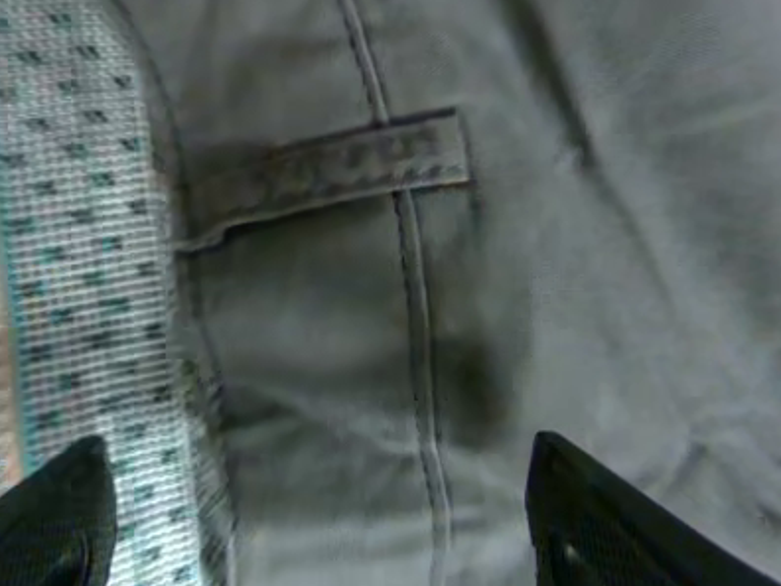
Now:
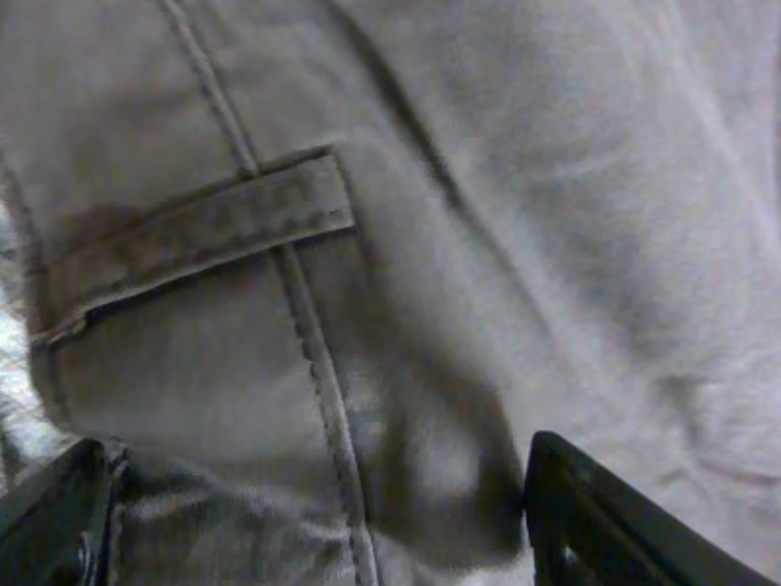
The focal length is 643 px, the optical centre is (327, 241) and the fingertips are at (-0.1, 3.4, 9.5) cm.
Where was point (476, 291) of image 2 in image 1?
[598, 252]
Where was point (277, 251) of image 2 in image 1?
[397, 195]
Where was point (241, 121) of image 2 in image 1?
[380, 74]
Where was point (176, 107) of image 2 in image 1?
[324, 53]
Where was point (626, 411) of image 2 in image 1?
[747, 384]
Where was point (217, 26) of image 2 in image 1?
out of view
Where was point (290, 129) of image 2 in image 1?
[424, 86]
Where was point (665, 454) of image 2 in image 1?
out of view
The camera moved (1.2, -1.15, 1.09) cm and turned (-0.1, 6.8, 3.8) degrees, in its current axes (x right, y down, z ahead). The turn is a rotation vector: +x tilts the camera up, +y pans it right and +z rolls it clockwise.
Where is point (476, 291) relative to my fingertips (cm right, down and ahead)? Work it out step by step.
Same point in image 1: (598, 252)
Lens distortion: small
With the camera's turn undone = (598, 252) rotated by (0.1, -6.8, -3.8) degrees = (512, 236)
Parallax in y = 236 - 291 = -55 px
Pixels from centre = 236 - 241 = -5 px
Depth = (focal length * move down - pixels from centre * move ahead) / parallax = (643 * (-1.15) - (-5) * 1.09) / (-55) = (-739.45 - (-5.45)) / (-55) = -734 / (-55) = 13.3 cm
Right of the camera = (x - centre x) * depth / focal length = (476 - 327) * 13.3 / 643 = 3.1 cm
Down from the camera = (y - centre y) * depth / focal length = (291 - 241) * 13.3 / 643 = 1.0 cm
From the fingertips = (right, down, depth) - fingertips = (3.1, 1.0, 13.3) - (-0.1, 3.4, 9.5) = (3.2, -2.4, 3.8) cm
Is that point where the fingertips would close? no
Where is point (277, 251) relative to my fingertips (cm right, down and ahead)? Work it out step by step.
Same point in image 1: (397, 195)
Lens distortion: small
With the camera's turn undone = (397, 195) rotated by (0.1, -6.8, -3.8) degrees = (317, 192)
Parallax in y = 192 - 251 = -59 px
Pixels from centre = 192 - 241 = -49 px
Depth = (focal length * move down - pixels from centre * move ahead) / parallax = (643 * (-1.15) - (-49) * 1.09) / (-59) = (-739.45 - (-53.41)) / (-59) = -686.04 / (-59) = 11.6 cm
Right of the camera = (x - centre x) * depth / focal length = (277 - 327) * 11.6 / 643 = -0.9 cm
Down from the camera = (y - centre y) * depth / focal length = (251 - 241) * 11.6 / 643 = 0.2 cm
From the fingertips = (right, down, depth) - fingertips = (-0.9, 0.2, 11.6) - (-0.1, 3.4, 9.5) = (-0.8, -3.2, 2.1) cm
Is that point where the fingertips would close? no
